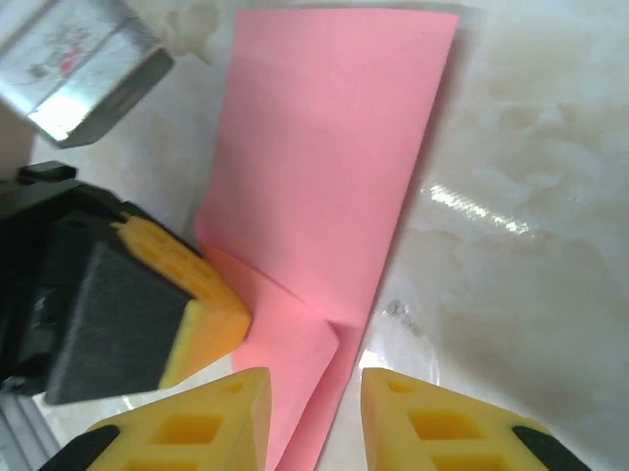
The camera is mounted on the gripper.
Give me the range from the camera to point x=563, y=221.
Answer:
Approximately 101 mm.
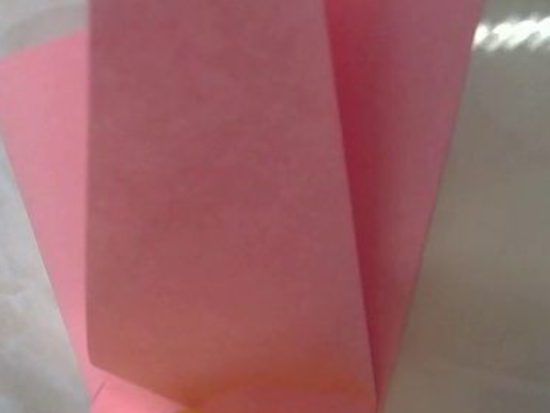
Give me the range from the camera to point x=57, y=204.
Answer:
Approximately 95 mm.
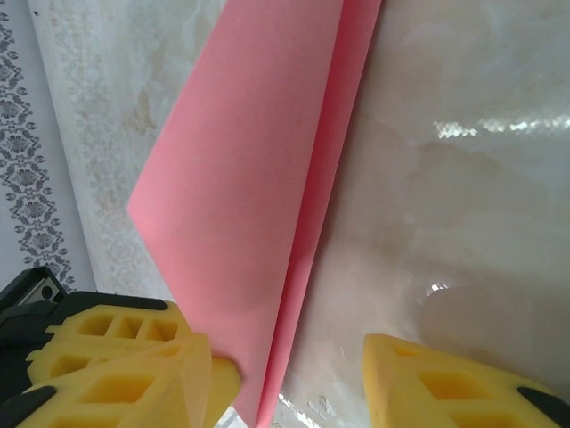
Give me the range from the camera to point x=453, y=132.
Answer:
Approximately 77 mm.
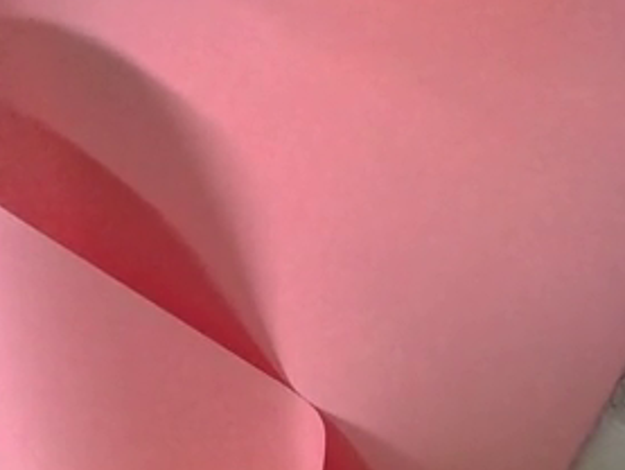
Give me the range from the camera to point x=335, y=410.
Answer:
Approximately 97 mm.
